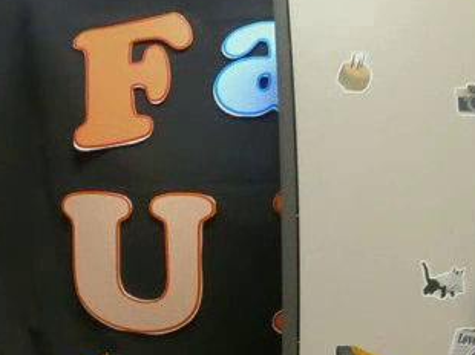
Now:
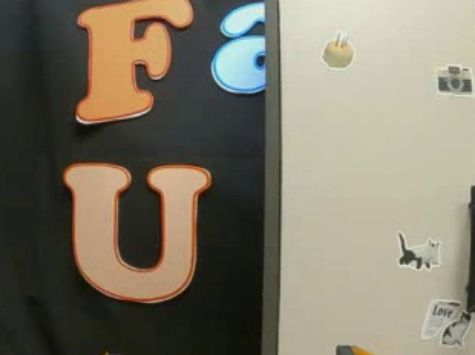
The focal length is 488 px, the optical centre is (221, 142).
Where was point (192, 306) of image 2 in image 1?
[200, 338]
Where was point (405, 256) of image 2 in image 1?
[429, 285]
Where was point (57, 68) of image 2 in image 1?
[53, 92]
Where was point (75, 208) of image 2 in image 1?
[75, 238]
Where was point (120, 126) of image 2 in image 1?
[119, 152]
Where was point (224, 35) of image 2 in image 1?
[226, 57]
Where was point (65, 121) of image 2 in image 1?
[62, 148]
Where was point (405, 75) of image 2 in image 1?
[423, 95]
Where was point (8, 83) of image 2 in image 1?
[3, 108]
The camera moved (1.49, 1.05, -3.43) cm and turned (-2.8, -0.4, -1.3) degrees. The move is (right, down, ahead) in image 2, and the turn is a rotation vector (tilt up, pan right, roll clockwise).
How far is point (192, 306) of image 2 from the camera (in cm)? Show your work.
In image 1: (200, 338)
Lens distortion: too large to triangulate
Depth by eye ≈ 107.3 cm
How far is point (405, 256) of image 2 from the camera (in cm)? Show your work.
In image 1: (429, 285)
Lens distortion: too large to triangulate
Depth by eye ≈ 50.8 cm
